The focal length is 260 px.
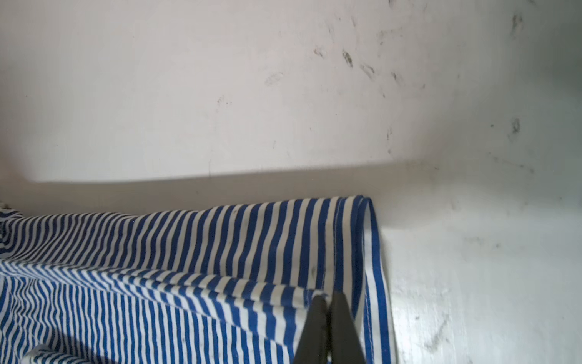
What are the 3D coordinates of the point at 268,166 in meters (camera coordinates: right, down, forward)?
(-0.013, -0.010, 0.173)

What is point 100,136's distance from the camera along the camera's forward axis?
0.802 ft

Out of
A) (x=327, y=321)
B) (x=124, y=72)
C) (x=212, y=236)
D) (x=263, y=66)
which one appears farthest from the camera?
(x=124, y=72)

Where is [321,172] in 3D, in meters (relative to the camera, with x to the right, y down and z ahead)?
(0.020, -0.006, 0.157)

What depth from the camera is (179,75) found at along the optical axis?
0.655 feet

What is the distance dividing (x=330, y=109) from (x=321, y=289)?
0.312 ft

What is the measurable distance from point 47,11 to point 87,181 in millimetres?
155

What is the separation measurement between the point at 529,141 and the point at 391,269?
0.09 m

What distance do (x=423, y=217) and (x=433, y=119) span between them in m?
0.05

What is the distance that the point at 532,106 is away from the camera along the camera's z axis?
0.10 metres

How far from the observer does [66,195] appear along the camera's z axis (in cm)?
27.2

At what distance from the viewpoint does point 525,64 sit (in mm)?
105

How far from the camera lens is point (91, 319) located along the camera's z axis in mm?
262

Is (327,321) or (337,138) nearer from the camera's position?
(327,321)

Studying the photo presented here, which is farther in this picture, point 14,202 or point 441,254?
point 14,202

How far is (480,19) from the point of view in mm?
111

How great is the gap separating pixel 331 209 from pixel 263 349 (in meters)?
0.10

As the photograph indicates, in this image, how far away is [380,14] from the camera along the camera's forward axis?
133 mm

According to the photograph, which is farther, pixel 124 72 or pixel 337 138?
pixel 124 72

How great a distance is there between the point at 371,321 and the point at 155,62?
0.23 metres

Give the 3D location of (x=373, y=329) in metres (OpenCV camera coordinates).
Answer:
(0.049, 0.079, 0.150)

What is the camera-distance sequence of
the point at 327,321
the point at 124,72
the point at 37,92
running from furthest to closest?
the point at 37,92
the point at 124,72
the point at 327,321

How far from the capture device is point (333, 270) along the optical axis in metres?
0.14
